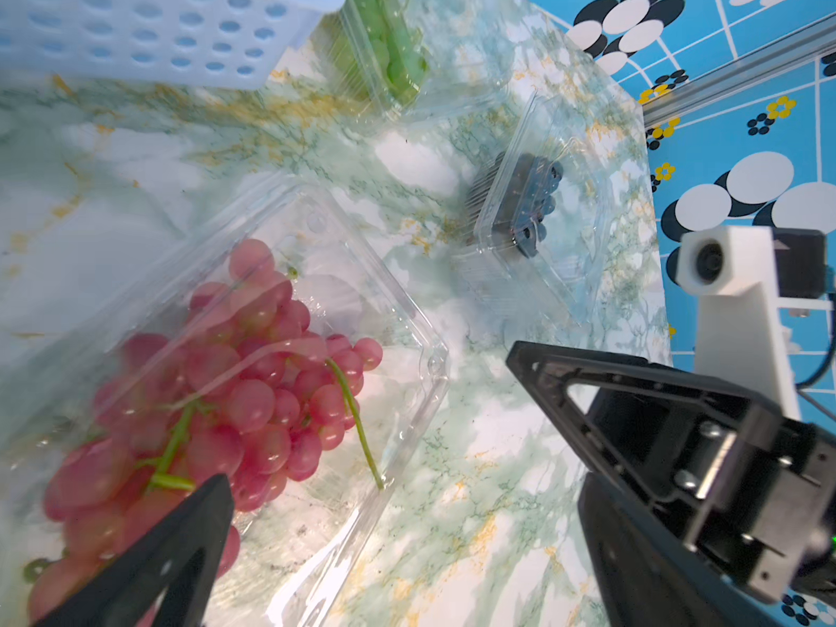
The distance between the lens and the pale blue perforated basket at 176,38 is 15.3 cm.
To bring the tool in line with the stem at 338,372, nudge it left.
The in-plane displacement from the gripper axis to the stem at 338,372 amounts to 3.2 cm left and 3.0 cm down.
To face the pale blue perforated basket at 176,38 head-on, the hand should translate 9.7 cm left and 11.0 cm up.
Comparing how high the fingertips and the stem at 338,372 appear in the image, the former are lower.
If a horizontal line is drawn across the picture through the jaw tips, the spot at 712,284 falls above it.
